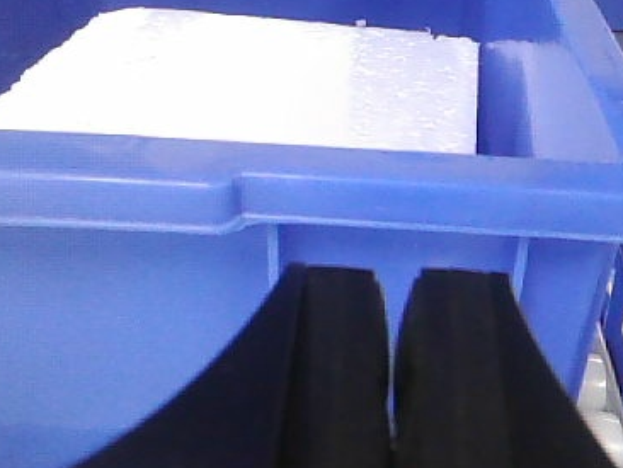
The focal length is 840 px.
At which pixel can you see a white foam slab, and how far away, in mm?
(239, 75), 462 mm

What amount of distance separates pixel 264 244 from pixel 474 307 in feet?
0.41

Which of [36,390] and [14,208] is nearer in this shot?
[14,208]

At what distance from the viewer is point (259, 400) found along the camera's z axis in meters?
0.09

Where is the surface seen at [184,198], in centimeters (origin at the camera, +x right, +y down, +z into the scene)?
(-3.0, -0.9, 20.2)

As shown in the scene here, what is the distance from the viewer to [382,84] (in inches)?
18.03

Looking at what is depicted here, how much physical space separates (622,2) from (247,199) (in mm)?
539

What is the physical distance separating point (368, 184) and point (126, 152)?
60mm

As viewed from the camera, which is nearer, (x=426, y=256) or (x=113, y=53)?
(x=426, y=256)

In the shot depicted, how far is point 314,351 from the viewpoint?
0.323 ft

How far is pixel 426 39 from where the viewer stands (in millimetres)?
506

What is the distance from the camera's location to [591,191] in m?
0.20

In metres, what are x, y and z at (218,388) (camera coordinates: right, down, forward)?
(-0.009, 0.015, 0.088)

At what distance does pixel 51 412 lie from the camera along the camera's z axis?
280 mm

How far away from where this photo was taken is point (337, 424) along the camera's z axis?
87mm

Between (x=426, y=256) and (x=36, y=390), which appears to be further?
(x=36, y=390)

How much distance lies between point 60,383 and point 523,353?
204mm

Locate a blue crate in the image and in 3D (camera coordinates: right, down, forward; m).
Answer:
(186, 332), at (-0.036, 0.028, 0.253)

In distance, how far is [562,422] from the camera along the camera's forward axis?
0.09m
